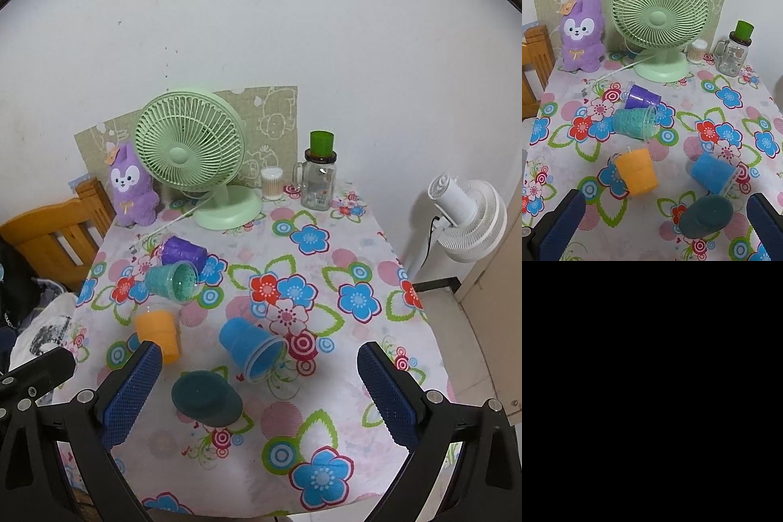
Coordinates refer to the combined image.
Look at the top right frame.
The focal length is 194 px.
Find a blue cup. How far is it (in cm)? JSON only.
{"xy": [712, 173], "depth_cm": 33.3}
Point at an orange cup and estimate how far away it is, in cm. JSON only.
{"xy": [636, 171], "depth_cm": 31.6}
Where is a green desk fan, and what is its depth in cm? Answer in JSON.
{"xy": [661, 19], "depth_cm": 33.6}
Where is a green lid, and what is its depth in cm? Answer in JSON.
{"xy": [744, 30], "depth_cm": 46.6}
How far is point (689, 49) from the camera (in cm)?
57.9
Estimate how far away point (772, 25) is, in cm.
58.0
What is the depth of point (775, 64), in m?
0.754
